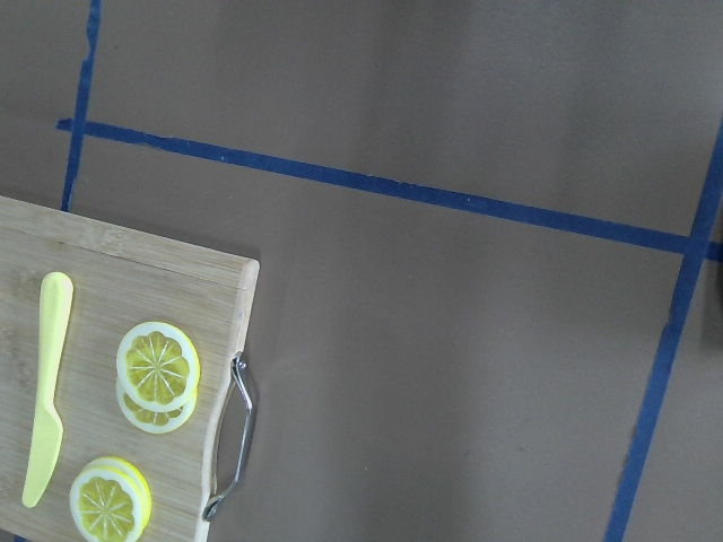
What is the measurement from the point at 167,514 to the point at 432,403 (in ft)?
0.64

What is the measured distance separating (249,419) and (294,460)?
4.1cm

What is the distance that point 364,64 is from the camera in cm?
32.0

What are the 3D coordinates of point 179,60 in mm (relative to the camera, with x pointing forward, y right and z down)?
(347, -122, -139)

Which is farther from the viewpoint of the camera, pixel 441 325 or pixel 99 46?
pixel 99 46

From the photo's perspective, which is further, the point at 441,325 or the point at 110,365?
the point at 110,365

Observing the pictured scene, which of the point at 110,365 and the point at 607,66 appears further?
the point at 110,365

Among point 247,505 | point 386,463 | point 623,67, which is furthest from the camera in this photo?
point 247,505

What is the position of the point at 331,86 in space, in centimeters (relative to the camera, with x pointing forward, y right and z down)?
(32.5, -2.0, -11.4)

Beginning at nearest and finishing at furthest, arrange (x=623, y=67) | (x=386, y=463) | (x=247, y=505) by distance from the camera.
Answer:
(x=623, y=67), (x=386, y=463), (x=247, y=505)

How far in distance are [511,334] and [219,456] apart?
21.1 centimetres

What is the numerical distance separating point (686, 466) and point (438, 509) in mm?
145

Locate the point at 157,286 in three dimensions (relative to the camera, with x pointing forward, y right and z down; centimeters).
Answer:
(34.2, -13.4, 1.1)

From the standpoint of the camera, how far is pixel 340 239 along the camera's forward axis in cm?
33.1

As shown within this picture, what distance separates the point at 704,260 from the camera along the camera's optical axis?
286 mm

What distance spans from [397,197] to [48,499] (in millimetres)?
328

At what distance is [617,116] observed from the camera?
291mm

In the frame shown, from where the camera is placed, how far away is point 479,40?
30.4 centimetres

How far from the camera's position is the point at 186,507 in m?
0.35

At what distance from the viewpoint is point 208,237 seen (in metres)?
0.35

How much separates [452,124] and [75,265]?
0.874 feet

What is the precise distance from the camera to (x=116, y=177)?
14.29 inches

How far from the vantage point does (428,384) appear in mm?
325
